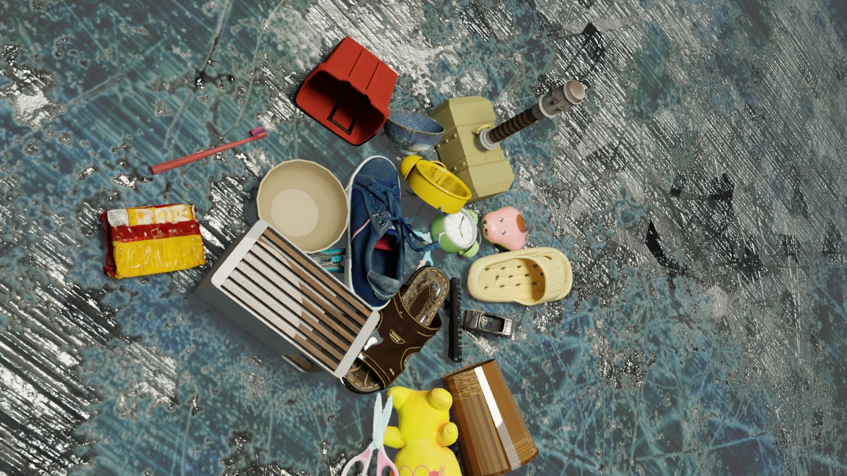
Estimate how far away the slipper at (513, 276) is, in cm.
116.3
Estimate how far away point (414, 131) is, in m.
1.066
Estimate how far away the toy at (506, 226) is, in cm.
118.0
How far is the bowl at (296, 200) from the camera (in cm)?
96.9
